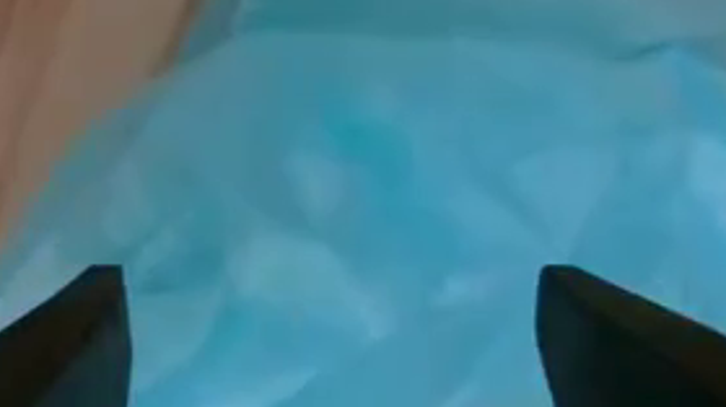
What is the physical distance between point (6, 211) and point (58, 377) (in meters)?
0.09

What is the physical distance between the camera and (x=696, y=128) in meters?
0.16

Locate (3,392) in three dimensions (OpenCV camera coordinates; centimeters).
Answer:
(-3.0, 1.6, 6.7)

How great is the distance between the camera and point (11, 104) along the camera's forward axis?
13.9 centimetres

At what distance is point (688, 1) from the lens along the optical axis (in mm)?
183

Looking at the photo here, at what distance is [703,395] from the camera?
0.08 meters

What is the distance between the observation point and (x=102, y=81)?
0.14 m

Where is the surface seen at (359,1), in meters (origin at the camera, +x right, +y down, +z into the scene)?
(-0.001, -0.038, 0.155)

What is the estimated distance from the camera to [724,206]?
0.555ft

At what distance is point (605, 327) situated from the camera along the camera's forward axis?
0.299 ft

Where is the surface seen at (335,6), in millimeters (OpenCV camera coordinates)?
(-5, -36, 154)

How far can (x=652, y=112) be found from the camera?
161mm

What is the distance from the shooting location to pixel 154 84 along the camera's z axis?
14.9cm

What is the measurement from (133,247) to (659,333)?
0.10 metres
